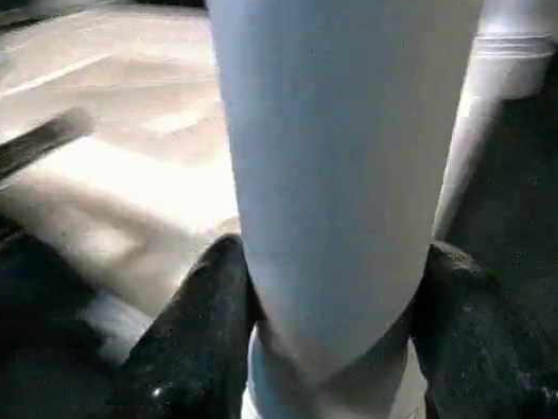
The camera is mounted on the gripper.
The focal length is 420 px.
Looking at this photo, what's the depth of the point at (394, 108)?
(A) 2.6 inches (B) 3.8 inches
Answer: (A) 2.6 inches
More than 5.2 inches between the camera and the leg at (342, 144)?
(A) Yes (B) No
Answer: (B) No
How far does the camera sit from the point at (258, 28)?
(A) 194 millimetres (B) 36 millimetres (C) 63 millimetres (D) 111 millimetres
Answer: (C) 63 millimetres
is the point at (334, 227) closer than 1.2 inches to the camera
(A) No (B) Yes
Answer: (A) No
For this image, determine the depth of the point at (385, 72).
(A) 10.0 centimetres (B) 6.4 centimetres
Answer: (B) 6.4 centimetres
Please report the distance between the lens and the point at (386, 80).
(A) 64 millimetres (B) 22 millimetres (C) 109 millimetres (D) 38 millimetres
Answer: (A) 64 millimetres
